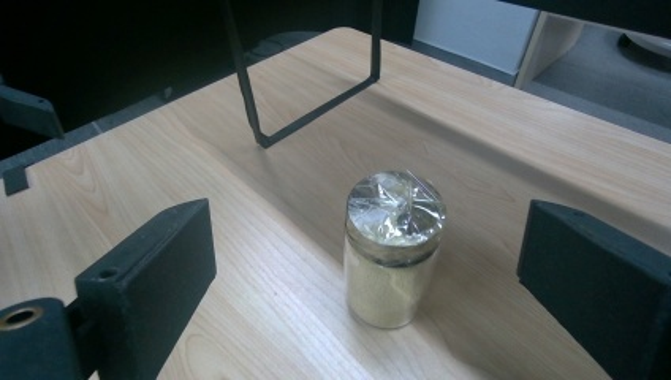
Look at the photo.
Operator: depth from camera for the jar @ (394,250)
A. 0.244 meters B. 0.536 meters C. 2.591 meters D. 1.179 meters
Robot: A. 0.244 meters
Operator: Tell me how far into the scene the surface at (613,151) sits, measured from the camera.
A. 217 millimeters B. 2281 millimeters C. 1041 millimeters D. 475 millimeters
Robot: D. 475 millimeters
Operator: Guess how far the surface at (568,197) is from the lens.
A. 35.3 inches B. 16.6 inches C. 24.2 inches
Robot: B. 16.6 inches
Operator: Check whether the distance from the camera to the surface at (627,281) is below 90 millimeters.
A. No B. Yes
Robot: B. Yes
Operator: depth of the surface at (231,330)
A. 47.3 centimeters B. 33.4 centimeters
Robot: B. 33.4 centimeters
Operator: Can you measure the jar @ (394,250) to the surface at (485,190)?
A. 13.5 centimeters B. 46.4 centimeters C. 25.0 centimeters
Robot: C. 25.0 centimeters
